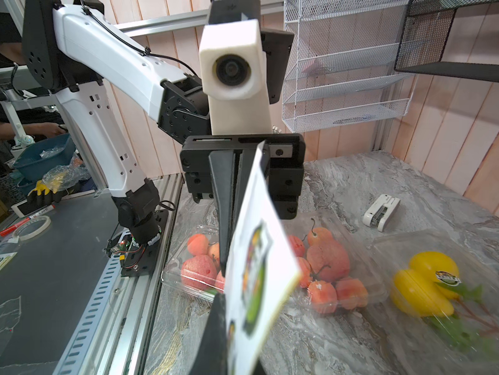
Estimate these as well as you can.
Where does the sticker sit, left or right, with respect to the gripper?
A. left
B. right
Answer:
B
Tell me the distance from the viewpoint to the sticker.
A. 446 millimeters
B. 285 millimeters
Answer:
B
